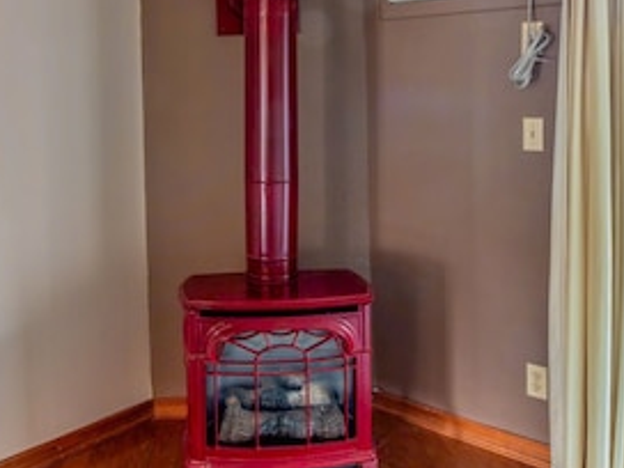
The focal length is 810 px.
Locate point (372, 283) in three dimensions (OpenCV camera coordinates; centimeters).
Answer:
(24, 19, 322)

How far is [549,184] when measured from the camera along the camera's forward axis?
104 inches

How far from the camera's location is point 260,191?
101 inches

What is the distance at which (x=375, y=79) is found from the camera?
3.07 m

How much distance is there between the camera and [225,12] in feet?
9.53

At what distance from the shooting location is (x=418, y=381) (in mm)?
3137

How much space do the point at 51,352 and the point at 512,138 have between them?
1735 millimetres

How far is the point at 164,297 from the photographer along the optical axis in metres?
3.12

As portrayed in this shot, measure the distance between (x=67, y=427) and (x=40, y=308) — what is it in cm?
46

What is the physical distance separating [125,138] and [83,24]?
443mm

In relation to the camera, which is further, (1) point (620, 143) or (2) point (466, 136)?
(2) point (466, 136)

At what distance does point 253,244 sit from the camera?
8.50 feet

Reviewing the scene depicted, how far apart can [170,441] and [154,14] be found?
5.20 feet

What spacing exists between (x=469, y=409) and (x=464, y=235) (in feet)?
2.09

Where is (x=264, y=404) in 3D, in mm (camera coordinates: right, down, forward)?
(-145, 513, 2453)

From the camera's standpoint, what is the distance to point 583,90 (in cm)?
233

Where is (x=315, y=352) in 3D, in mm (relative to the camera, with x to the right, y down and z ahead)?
(7, 349, 2423)

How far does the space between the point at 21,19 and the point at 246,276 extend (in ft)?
3.67

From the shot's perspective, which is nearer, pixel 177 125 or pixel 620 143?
pixel 620 143

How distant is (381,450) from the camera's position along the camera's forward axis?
2917 mm

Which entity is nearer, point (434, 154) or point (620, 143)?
point (620, 143)
